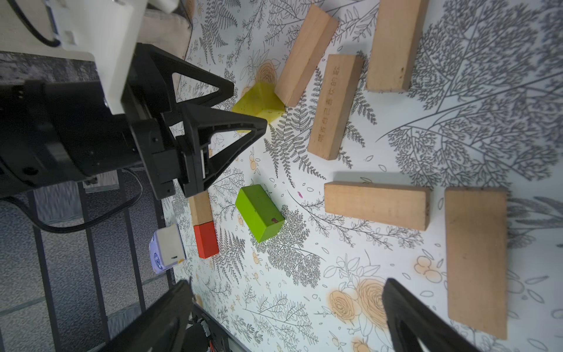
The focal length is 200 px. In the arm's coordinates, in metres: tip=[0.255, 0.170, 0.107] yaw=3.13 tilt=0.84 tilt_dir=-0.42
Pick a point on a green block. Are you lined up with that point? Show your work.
Green block: at (261, 214)
Where the gripper would land if it went straight down: (372, 228)
Error right in the image ≈ -0.116 m
Error up in the image ≈ -0.011 m, ignoring height (the point only appears above the landing spot because of the viewpoint)
Image right, in the arm's axes = (cos(yaw), sin(yaw)) = (cos(3.13), sin(3.13)) = (-1.000, 0.012)
Image up, in the arm's axes = (-sin(yaw), cos(yaw)) = (-0.012, -1.000)
Move = error right * image right + error up * image up = -0.116 * (-1.000, 0.012) + (-0.011) * (-0.012, -1.000) = (0.116, 0.010) m
New position = tip + move = (0.255, 0.170) + (0.116, 0.010) = (0.371, 0.180) m
Length of the move = sqrt(0.116^2 + 0.010^2) = 0.116 m
Lined up (within 0.02 m)? 0.116 >= 0.02, so no
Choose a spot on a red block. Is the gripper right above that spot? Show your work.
Red block: at (206, 237)
Where the gripper would land if it went straight down: (372, 228)
Error right in the image ≈ -0.296 m
Error up in the image ≈ -0.101 m
Image right, in the arm's axes = (cos(yaw), sin(yaw)) = (cos(3.13), sin(3.13)) = (-1.000, 0.012)
Image up, in the arm's axes = (-sin(yaw), cos(yaw)) = (-0.012, -1.000)
Move = error right * image right + error up * image up = -0.296 * (-1.000, 0.012) + (-0.101) * (-0.012, -1.000) = (0.297, 0.097) m
New position = tip + move = (0.255, 0.170) + (0.297, 0.097) = (0.552, 0.267) m
Length of the move = sqrt(0.297^2 + 0.097^2) = 0.312 m
Lined up (within 0.02 m)? 0.312 >= 0.02, so no
